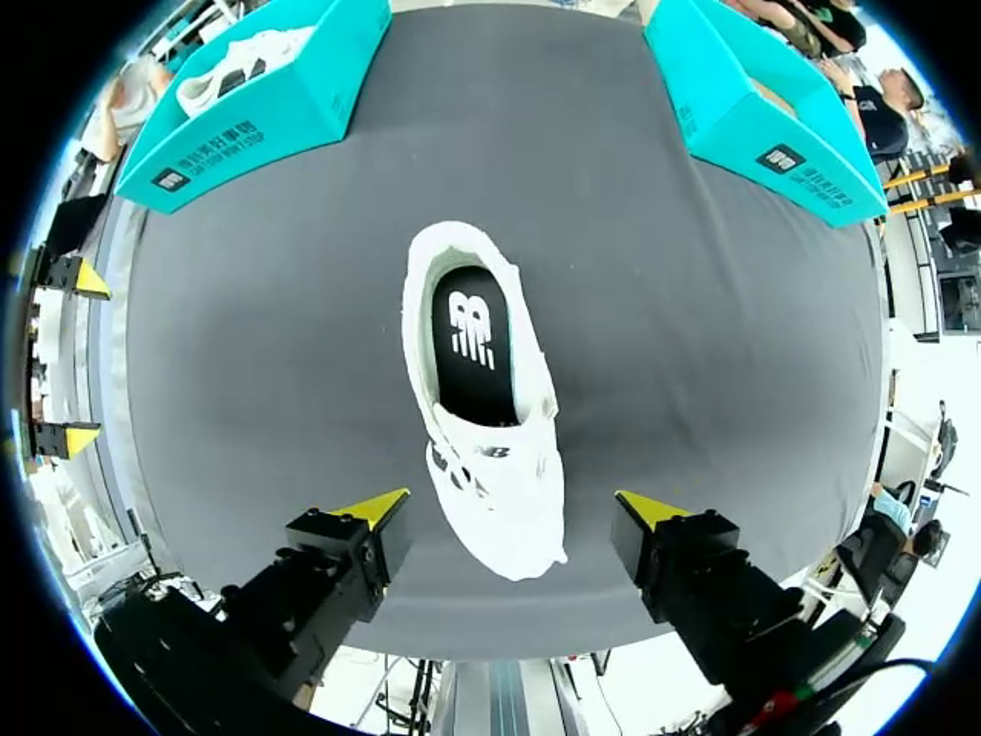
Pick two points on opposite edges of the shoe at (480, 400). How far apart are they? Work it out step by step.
Physical span ≈ 7.8 cm
Endpoints: (422, 413), (551, 386)
Span in the image = √((551 − 422)² + (413 − 386)²) = 132 px
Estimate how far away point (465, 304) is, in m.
0.23
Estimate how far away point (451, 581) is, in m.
0.29
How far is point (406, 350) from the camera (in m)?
0.20
